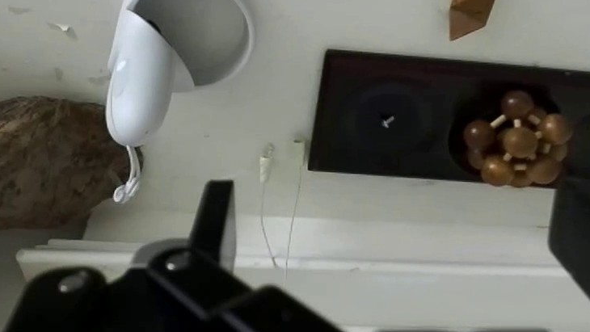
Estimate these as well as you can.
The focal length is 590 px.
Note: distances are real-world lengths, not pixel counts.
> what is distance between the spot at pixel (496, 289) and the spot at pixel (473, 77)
17.6 cm.
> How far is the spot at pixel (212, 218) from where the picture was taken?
13.5 cm.
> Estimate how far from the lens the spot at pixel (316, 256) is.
48.0 cm.
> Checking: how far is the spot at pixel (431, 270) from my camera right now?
47.8 cm.
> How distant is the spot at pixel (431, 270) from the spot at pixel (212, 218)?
37.2 cm.
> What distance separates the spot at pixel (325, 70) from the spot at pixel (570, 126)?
20.2 cm.
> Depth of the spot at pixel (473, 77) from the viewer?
44.3 cm.
